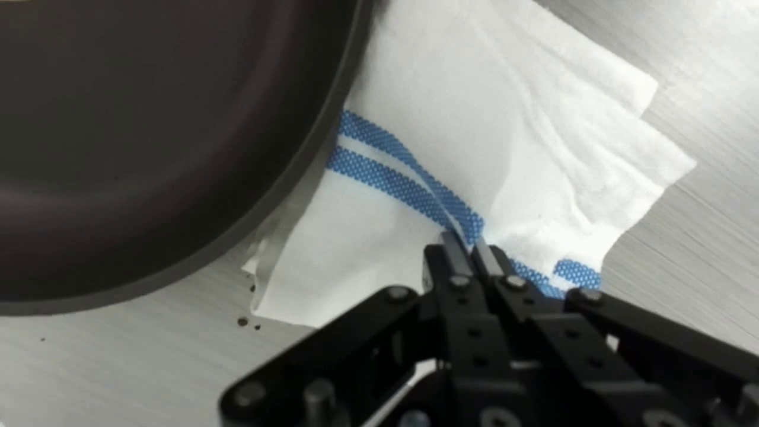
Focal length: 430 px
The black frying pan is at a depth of 218 mm.
